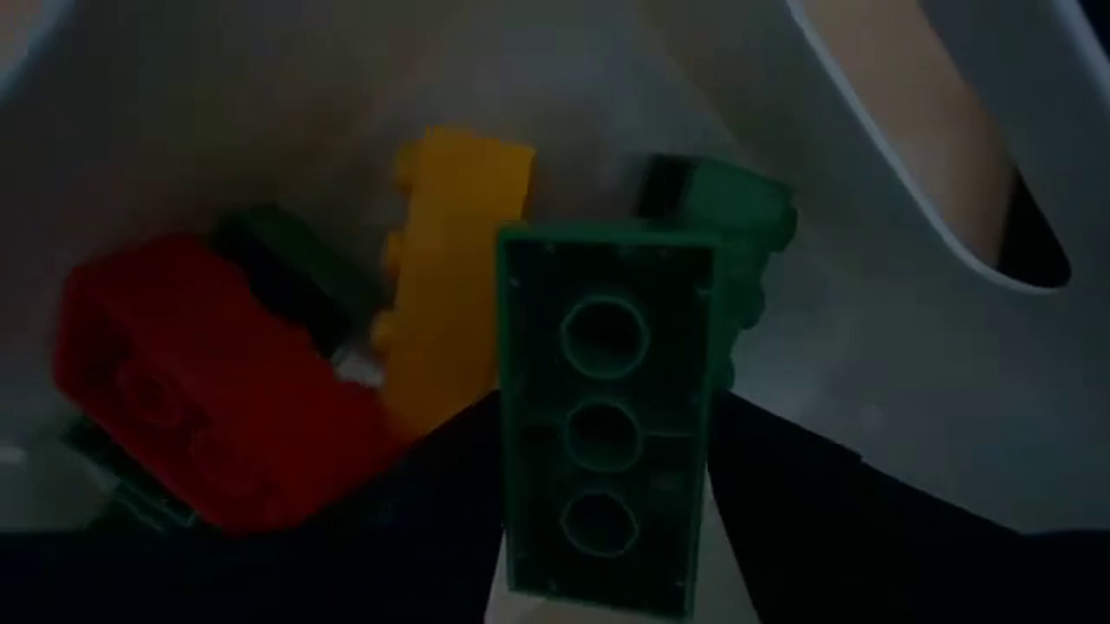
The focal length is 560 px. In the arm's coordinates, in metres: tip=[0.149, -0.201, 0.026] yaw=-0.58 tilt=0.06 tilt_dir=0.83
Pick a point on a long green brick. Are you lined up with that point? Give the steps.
Long green brick: pixel (604, 432)
Spot straight below the gripper: (613, 411)
Gap right in the image ≈ -0.003 m
Gap up in the image ≈ 0.004 m
Image right, in the arm's axes = (cos(yaw), sin(yaw)) = (cos(-0.58), sin(-0.58)) = (0.836, -0.548)
Image up, in the arm's axes = (-sin(yaw), cos(yaw)) = (0.548, 0.836)
Move = gap right × image right + gap up × image up = -0.003 × (0.836, -0.548) + 0.004 × (0.548, 0.836) = (0.000, 0.005) m
Target = tip + move = (0.149, -0.201) + (0.000, 0.005) = (0.149, -0.196) m
Length of the move = √(0.000² + 0.005²) = 0.005 m
Lined up (within 0.02 m)? 0.005 < 0.02, so yes
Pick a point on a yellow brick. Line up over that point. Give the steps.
Yellow brick: pixel (448, 260)
Spot straight below the gripper: (613, 411)
Gap right in the image ≈ -0.031 m
Gap up in the image ≈ 0.029 m
Image right, in the arm's axes = (cos(yaw), sin(yaw)) = (cos(-0.58), sin(-0.58)) = (0.836, -0.548)
Image up, in the arm's axes = (-sin(yaw), cos(yaw)) = (0.548, 0.836)
Move = gap right × image right + gap up × image up = -0.031 × (0.836, -0.548) + 0.029 × (0.548, 0.836) = (-0.010, 0.041) m
Target = tip + move = (0.149, -0.201) + (-0.010, 0.041) = (0.139, -0.160) m
Length of the move = √((-0.010)² + 0.041²) = 0.042 m
Already lined up (within 0.02 m)? 0.042 ≥ 0.02, so no
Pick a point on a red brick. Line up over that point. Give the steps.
Red brick: pixel (191, 408)
Spot straight below the gripper: (613, 411)
Gap right in the image ≈ -0.070 m
Gap up in the image ≈ 0.009 m
Image right, in the arm's axes = (cos(yaw), sin(yaw)) = (cos(-0.58), sin(-0.58)) = (0.836, -0.548)
Image up, in the arm's axes = (-sin(yaw), cos(yaw)) = (0.548, 0.836)
Move = gap right × image right + gap up × image up = -0.070 × (0.836, -0.548) + 0.009 × (0.548, 0.836) = (-0.054, 0.046) m
Target = tip + move = (0.149, -0.201) + (-0.054, 0.046) = (0.095, -0.155) m
Length of the move = √((-0.054)² + 0.046²) = 0.071 m
Already lined up (within 0.02 m)? 0.071 ≥ 0.02, so no
